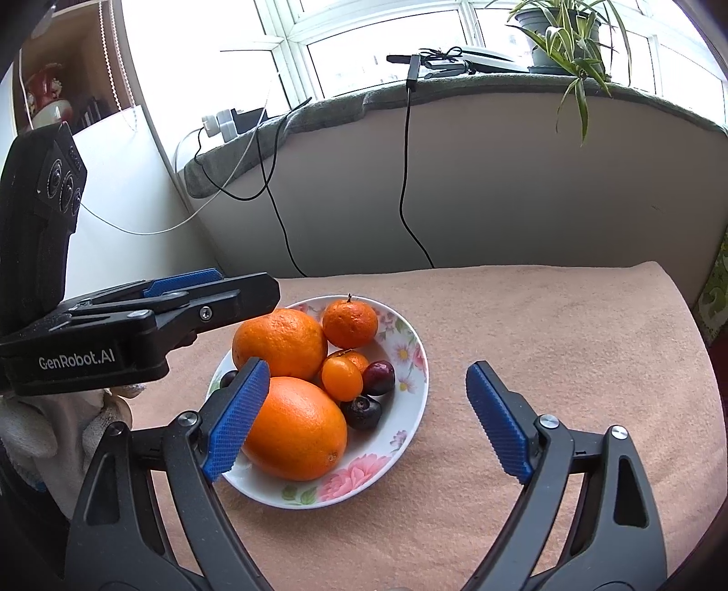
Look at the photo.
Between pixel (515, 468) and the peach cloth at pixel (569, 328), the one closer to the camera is pixel (515, 468).
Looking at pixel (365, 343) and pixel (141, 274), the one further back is pixel (141, 274).
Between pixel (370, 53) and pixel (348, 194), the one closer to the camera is pixel (348, 194).
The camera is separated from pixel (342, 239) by 458 millimetres.
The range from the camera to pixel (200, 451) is 60 millimetres.
